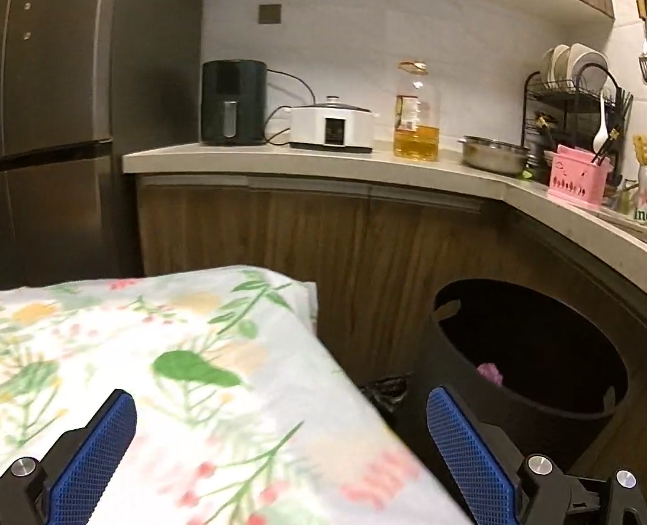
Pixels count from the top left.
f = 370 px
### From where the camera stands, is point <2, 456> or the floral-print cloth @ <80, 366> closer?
Out of point <2, 456> and the floral-print cloth @ <80, 366>, closest to the camera is point <2, 456>.

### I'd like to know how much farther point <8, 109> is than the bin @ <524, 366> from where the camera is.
The extra depth of point <8, 109> over the bin @ <524, 366> is 24.8 cm.

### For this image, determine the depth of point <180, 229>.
From the lens, point <180, 229> is about 91.6 cm away.

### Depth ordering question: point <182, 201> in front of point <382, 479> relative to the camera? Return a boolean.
false

